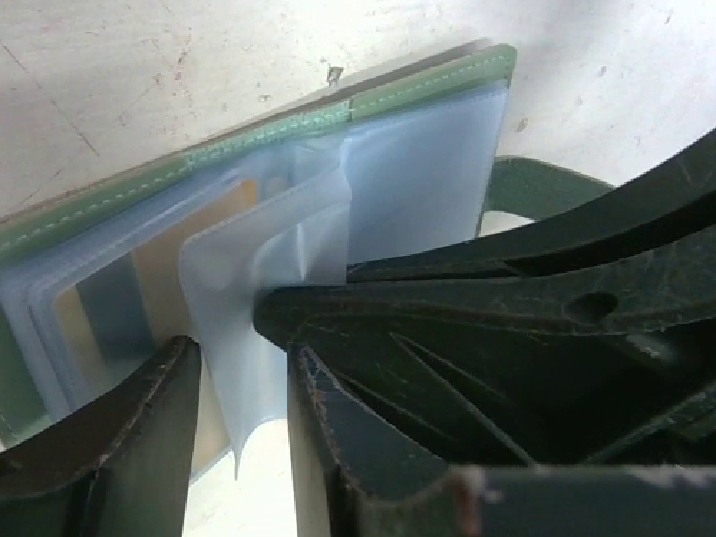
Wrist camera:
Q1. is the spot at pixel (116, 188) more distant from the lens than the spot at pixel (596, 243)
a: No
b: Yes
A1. a: No

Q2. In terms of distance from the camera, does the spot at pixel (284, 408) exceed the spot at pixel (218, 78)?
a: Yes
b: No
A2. a: Yes

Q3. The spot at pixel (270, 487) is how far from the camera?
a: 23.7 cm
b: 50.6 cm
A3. a: 23.7 cm

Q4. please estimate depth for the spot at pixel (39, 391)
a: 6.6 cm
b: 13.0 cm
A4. b: 13.0 cm

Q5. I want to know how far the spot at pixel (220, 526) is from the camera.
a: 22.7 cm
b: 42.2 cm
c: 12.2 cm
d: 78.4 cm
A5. a: 22.7 cm

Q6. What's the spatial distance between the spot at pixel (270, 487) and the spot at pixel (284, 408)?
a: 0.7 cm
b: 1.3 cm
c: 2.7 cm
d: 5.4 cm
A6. d: 5.4 cm

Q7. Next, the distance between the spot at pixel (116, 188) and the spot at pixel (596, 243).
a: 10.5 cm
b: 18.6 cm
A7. a: 10.5 cm

